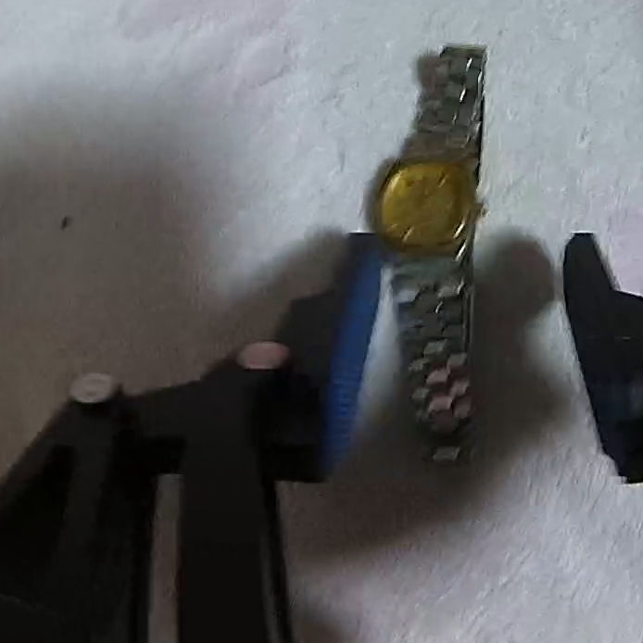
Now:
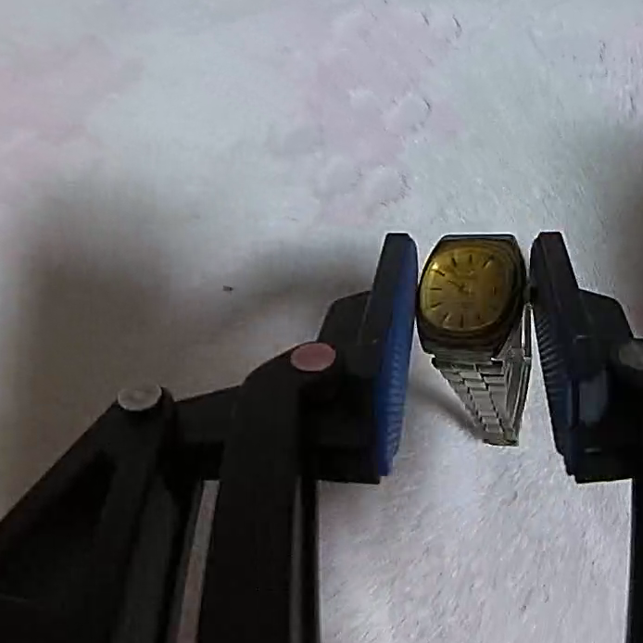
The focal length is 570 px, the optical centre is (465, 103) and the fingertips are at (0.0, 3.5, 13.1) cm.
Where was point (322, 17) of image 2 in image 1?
out of view
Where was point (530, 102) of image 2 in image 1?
out of view
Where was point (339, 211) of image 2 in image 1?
[201, 99]
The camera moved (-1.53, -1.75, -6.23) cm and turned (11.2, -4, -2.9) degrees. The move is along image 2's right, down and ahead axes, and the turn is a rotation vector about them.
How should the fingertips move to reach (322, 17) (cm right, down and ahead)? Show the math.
In image 1: out of view, so can't triangulate
Depth by eye ~ 29.5 cm
Right of the camera ~ -7.6 cm
Down from the camera ~ -4.6 cm
Offset = (right, down, depth) - fingertips = (-7.6, -4.6, 29.5) - (0.0, 3.5, 13.1) = (-7.6, -8.1, 16.4) cm
Between the fingers? no
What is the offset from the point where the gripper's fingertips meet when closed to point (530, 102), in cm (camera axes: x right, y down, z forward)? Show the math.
In image 1: out of view, so can't triangulate
Depth by eye ~ 26.9 cm
Right of the camera = (x - centre x) * depth / focal length = (530 - 465) * 26.9 / 570 = 3.1 cm
Down from the camera = (y - centre y) * depth / focal length = (102 - 103) * 26.9 / 570 = 0.0 cm
Offset = (right, down, depth) - fingertips = (3.1, 0.0, 26.9) - (0.0, 3.5, 13.1) = (3.1, -3.5, 13.8) cm
Between the fingers? no
